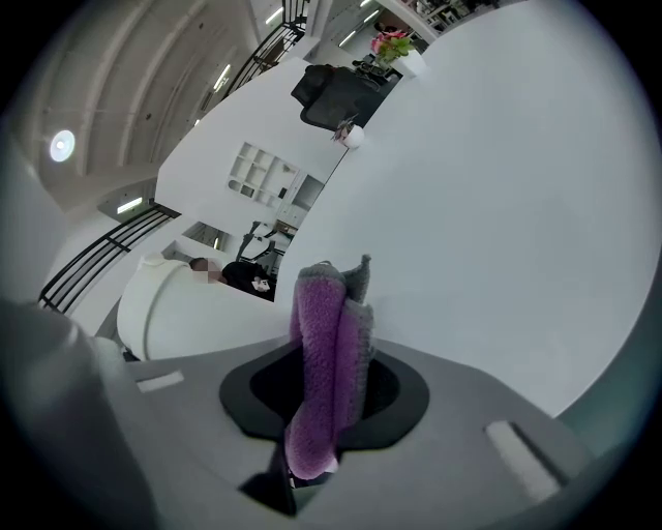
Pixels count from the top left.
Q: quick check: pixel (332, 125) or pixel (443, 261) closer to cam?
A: Pixel (443, 261)
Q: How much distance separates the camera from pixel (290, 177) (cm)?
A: 295 cm
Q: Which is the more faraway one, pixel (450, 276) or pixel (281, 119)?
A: Pixel (281, 119)
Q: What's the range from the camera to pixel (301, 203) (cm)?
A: 320 cm
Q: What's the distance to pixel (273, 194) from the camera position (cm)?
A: 302 cm
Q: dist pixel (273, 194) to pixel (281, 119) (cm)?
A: 150 cm
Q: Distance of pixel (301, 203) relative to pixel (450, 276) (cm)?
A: 339 cm
